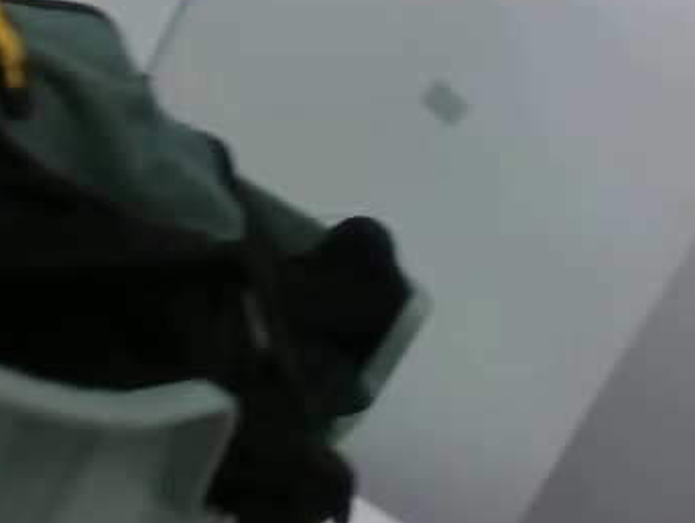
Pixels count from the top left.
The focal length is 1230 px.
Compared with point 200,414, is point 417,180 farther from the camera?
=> yes
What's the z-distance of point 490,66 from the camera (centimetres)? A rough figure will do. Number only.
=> 83
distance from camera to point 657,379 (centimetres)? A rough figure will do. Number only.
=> 118
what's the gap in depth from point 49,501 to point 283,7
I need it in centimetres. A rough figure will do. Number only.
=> 60
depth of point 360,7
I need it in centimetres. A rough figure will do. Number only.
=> 82
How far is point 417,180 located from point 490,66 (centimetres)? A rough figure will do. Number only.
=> 9
